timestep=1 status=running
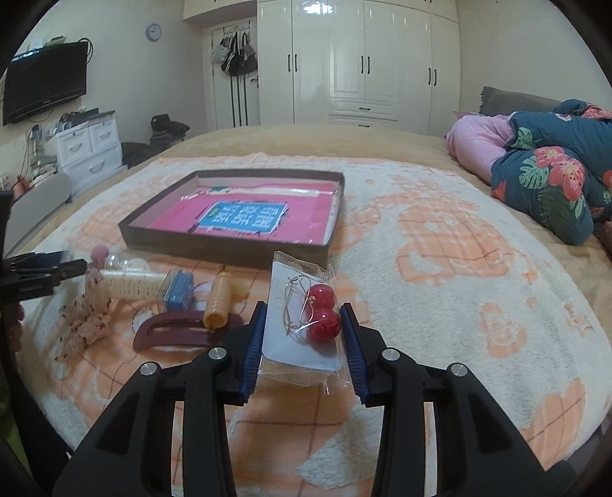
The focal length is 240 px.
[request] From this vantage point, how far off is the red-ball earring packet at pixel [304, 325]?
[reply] The red-ball earring packet at pixel [304, 325] sits about 11.0 centimetres away.
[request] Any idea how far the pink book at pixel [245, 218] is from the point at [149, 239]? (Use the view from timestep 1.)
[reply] It's about 14.0 centimetres.
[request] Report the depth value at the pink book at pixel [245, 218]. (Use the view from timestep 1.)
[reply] Estimated at 33.0 centimetres.
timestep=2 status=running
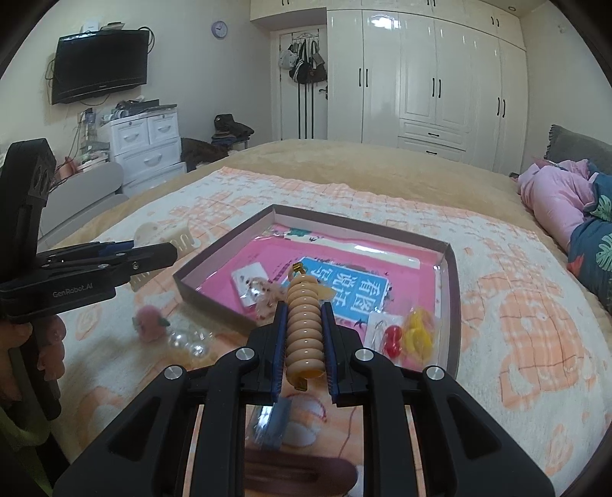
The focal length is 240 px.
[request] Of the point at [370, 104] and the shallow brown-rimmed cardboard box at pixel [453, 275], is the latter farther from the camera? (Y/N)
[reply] N
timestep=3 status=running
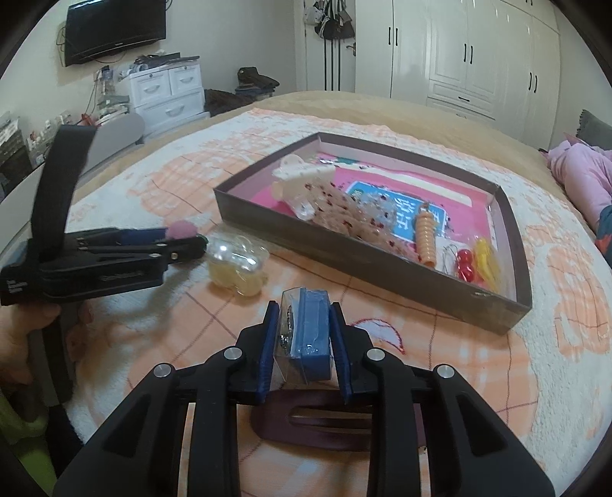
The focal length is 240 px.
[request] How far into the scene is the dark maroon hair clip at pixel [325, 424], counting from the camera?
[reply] The dark maroon hair clip at pixel [325, 424] sits about 9.2 centimetres away.
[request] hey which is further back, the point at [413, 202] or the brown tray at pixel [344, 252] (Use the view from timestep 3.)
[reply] the point at [413, 202]
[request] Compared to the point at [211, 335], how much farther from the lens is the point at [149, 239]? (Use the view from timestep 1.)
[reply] Just about 10.6 centimetres.
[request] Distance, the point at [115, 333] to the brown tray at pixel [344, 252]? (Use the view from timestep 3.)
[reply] Estimated: 19.3 centimetres.
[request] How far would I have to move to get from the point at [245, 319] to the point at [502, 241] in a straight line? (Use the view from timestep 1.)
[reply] About 38.3 centimetres, straight-line.
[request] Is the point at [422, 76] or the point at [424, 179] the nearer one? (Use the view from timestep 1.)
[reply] the point at [424, 179]
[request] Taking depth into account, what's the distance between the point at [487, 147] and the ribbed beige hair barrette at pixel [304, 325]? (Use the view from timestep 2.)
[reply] My estimate is 286.4 centimetres.
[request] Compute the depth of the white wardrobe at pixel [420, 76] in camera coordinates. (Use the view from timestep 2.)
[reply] I'd say 171.2 centimetres.
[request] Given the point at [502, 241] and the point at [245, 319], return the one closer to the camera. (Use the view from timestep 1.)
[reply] The point at [245, 319] is the nearer one.
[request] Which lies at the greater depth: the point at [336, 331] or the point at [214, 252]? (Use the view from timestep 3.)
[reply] The point at [214, 252] is further away.
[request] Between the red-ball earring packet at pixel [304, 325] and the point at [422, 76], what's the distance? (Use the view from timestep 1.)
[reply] approx 297.3 centimetres
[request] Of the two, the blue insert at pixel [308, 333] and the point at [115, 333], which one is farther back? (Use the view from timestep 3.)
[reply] That would be the point at [115, 333].
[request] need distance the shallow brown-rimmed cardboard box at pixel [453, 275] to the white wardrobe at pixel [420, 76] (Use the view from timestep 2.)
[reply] 258.6 centimetres or so.
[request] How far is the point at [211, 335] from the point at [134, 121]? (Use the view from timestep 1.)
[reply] I get 249.6 centimetres.
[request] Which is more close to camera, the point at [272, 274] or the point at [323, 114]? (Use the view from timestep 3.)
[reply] Closer: the point at [272, 274]
